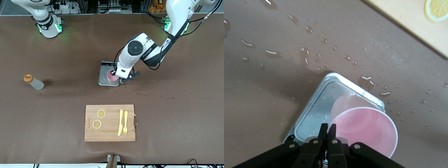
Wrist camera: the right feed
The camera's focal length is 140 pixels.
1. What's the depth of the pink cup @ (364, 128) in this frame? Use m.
0.205 m
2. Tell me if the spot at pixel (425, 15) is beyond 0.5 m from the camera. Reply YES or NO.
NO
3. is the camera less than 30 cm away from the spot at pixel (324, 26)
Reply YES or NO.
YES
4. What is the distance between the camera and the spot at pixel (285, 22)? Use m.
0.232 m
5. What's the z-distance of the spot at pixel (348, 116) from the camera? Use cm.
21.4 cm
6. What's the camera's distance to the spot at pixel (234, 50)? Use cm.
23.6 cm
